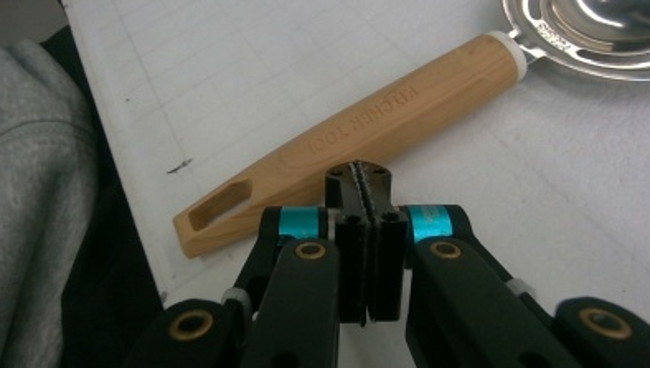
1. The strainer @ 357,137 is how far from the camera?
11.5 centimeters from the camera.
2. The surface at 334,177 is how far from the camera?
9.2 centimeters from the camera.
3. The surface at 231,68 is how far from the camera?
15.9 centimeters from the camera.
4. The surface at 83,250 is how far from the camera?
21.7 centimeters from the camera.
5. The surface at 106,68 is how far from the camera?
17.7 centimeters from the camera.
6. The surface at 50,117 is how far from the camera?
23.9 centimeters from the camera.
